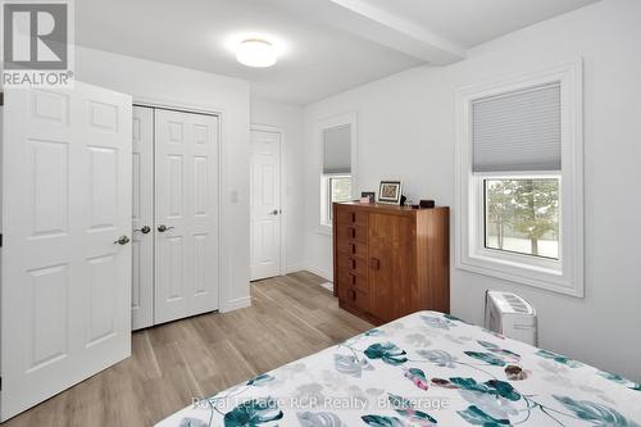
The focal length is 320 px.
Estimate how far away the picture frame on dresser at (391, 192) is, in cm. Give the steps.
Edges: (378, 193), (402, 193)
Real size ≈ 25.2 cm
Size in the image = 402 - 378 = 24 px
Distance = focal length · real size / size in the image = 320 · 25.2 / 24 = 336.0 cm
